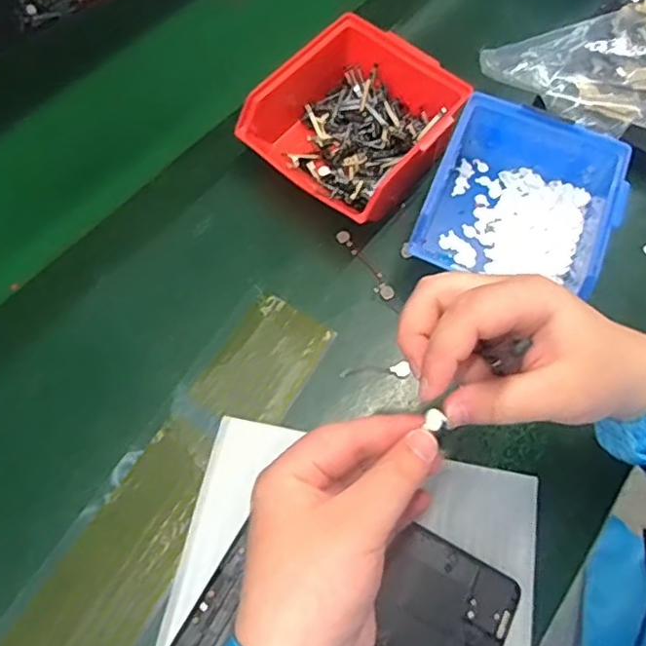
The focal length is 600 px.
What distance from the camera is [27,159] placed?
1.522 feet

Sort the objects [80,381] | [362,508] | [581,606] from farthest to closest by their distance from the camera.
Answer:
[581,606]
[80,381]
[362,508]

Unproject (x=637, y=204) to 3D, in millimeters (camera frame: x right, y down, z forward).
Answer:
(249, -94, 449)

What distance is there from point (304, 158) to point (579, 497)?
1.006 ft

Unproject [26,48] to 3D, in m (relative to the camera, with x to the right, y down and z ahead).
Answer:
(-0.218, -0.205, 0.445)

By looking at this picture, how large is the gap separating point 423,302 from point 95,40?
37.4cm

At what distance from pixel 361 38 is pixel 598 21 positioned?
236mm

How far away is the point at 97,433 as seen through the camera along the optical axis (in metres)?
0.398

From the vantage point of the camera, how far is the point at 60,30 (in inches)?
18.03

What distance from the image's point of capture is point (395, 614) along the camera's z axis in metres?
0.347

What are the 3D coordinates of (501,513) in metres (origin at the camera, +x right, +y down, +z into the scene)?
(0.109, 0.114, 0.369)

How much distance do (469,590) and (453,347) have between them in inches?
6.90

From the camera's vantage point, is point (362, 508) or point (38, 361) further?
point (38, 361)

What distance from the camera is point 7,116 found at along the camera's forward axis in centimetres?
45.2

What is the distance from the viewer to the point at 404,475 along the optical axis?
0.811 feet

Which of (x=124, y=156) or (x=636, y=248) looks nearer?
(x=636, y=248)

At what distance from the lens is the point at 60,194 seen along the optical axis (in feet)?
1.562

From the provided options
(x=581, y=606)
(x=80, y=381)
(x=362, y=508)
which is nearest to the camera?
(x=362, y=508)

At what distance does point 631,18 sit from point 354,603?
1.776 feet

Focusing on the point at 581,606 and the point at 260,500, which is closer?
the point at 260,500

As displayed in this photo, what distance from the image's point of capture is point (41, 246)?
0.474 meters

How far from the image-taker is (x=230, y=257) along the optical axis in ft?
1.443

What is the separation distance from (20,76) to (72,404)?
9.75 inches
